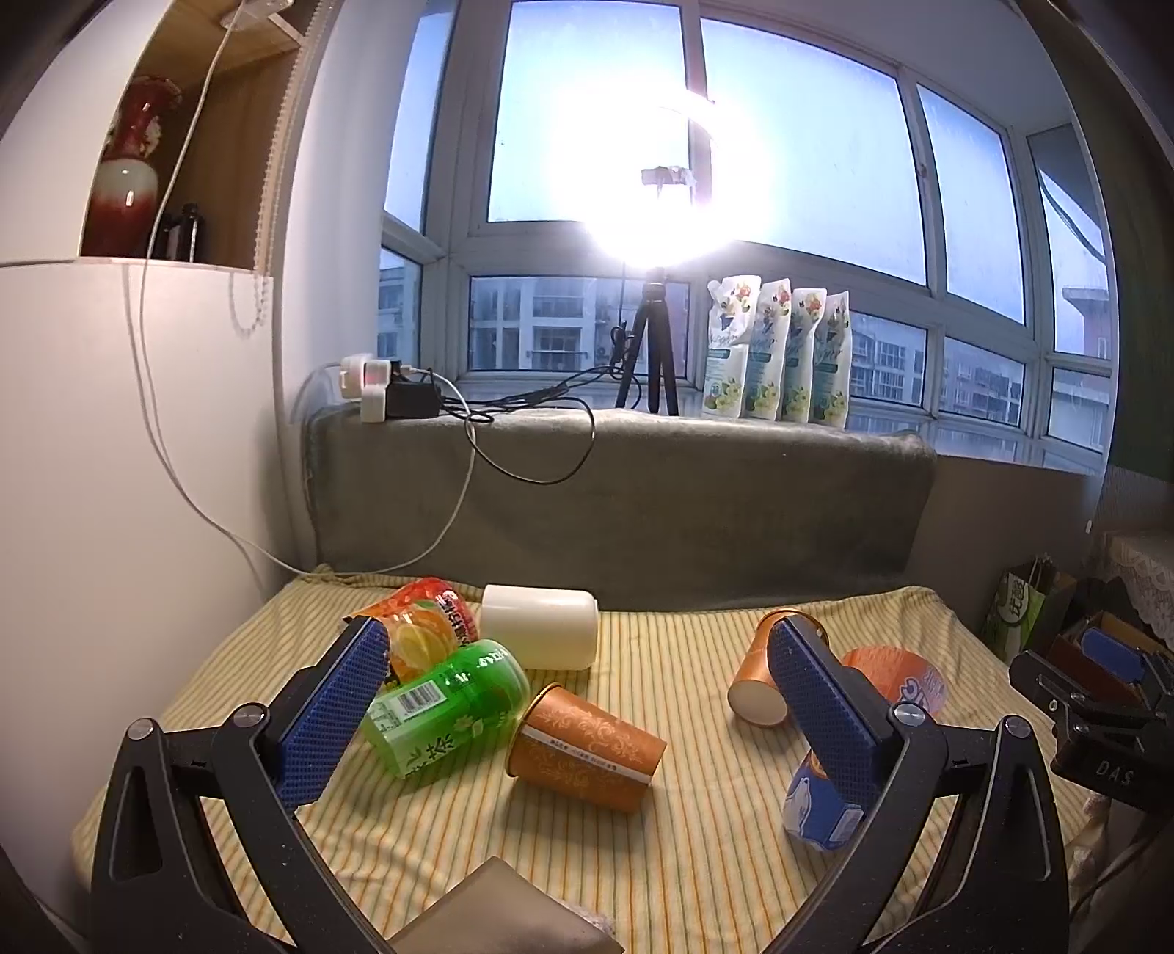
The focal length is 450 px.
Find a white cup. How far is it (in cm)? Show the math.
Location: (539, 624)
Edges: (477, 625), (598, 633)
Apparent size = sqrt((598 - 477)^2 + (633 - 625)^2) = 121 px
Physical size: about 9.7 cm
Distance from the camera = focal length * physical size / apparent size = 450 * 9.7 / 121 = 36.1 cm
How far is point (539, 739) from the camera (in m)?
0.231
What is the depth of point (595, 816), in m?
0.227
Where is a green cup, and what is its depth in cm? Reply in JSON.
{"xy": [447, 704], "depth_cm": 25.9}
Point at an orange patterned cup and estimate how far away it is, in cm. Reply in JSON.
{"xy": [587, 748], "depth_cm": 22.7}
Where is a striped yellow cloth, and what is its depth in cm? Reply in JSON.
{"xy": [690, 866], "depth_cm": 18.6}
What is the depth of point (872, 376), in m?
1.220
